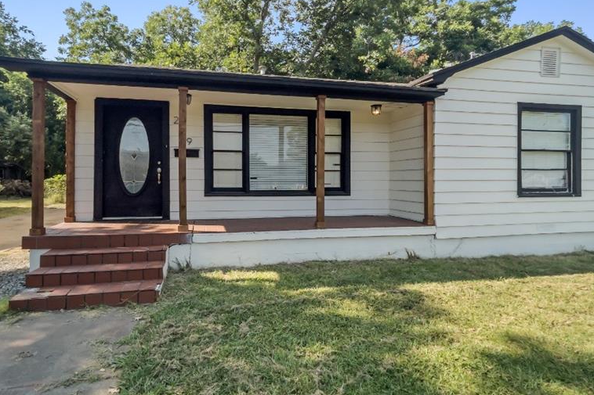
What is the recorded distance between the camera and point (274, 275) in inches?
173

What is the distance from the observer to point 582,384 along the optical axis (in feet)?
7.28

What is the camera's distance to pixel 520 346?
2695mm

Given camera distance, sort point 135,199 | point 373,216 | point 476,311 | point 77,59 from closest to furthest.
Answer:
point 476,311, point 135,199, point 373,216, point 77,59

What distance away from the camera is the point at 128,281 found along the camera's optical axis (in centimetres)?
369

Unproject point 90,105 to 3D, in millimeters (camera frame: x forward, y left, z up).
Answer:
(5409, 3250, 1448)

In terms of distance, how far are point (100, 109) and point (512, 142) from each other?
21.3 feet

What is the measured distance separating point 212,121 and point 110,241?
2.75 meters

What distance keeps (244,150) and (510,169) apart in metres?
4.29

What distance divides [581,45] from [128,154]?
738 centimetres

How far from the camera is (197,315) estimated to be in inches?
120

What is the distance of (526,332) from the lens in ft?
9.62

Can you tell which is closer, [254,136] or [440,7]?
[254,136]

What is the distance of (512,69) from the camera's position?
5.82 m

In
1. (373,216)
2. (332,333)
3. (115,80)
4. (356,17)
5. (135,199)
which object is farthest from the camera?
(356,17)

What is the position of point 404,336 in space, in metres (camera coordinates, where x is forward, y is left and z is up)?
(2.77, -0.81, -1.06)

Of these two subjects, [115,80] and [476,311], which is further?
[115,80]

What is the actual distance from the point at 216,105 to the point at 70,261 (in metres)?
3.36

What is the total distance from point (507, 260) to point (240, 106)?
4838 mm

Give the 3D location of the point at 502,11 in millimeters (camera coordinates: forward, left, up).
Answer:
(19300, -10555, 9645)

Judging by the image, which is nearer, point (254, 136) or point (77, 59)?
point (254, 136)

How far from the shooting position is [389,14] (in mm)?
14247

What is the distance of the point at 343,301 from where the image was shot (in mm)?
3520
